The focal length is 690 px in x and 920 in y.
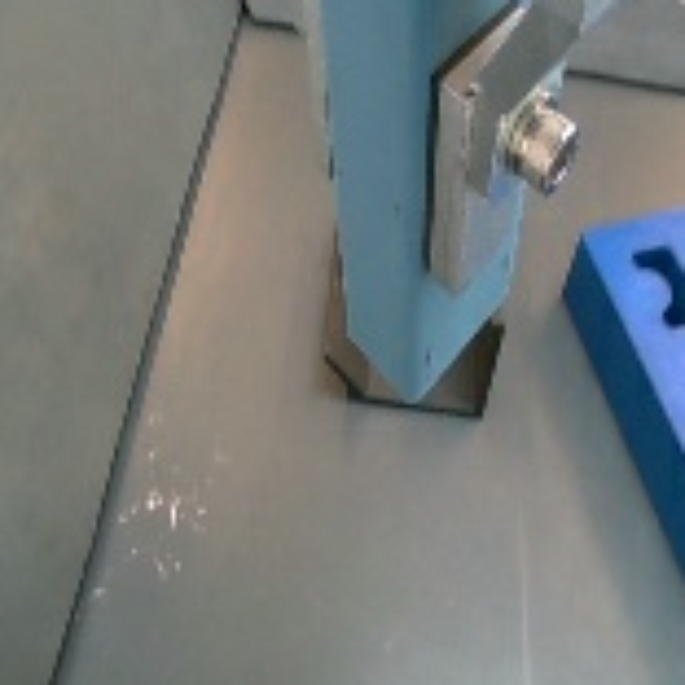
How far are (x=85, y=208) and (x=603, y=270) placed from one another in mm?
341

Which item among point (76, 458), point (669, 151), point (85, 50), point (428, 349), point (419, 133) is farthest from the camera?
point (669, 151)

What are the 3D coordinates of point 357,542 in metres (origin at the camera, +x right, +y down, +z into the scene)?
(0.010, 0.089, 0.408)

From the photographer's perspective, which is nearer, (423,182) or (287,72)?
(423,182)

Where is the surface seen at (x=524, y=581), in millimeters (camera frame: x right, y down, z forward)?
(107, 105, 398)

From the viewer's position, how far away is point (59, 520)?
0.385 meters

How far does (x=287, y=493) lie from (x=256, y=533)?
0.026m

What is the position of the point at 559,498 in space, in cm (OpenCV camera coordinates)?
(13.6, 7.3, 42.3)

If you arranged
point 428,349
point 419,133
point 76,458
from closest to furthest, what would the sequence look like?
point 419,133
point 428,349
point 76,458

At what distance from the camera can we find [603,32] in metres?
0.608

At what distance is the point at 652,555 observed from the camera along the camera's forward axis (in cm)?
40.6

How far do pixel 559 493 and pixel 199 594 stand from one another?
222 mm

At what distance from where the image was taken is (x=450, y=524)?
1.359 ft

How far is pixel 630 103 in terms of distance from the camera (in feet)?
1.978

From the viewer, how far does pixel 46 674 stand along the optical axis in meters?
0.359

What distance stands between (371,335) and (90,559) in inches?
11.31

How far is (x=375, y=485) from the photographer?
42.5 centimetres

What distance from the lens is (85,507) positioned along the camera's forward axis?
398mm

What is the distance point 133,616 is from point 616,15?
0.542 m

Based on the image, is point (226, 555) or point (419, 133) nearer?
point (419, 133)

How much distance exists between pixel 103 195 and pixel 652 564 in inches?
15.48

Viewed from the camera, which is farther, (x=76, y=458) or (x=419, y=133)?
(x=76, y=458)

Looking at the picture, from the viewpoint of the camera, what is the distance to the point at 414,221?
0.453 ft
